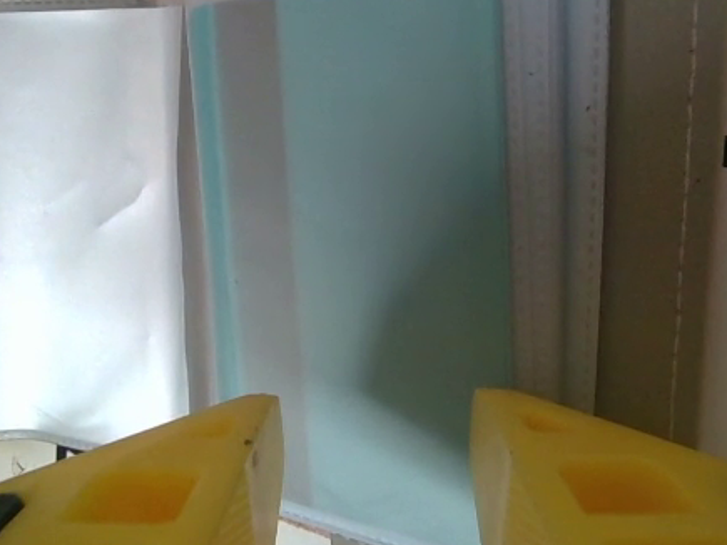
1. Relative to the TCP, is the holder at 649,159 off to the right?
yes
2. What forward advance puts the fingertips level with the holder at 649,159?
~1.2 cm
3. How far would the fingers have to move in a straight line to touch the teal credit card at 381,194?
~3.3 cm
